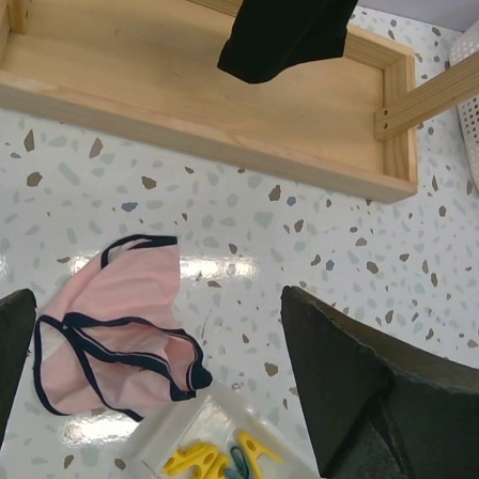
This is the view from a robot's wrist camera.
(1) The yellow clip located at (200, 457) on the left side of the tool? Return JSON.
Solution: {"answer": false}
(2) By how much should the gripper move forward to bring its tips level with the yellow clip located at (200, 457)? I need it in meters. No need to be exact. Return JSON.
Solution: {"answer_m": 0.03}
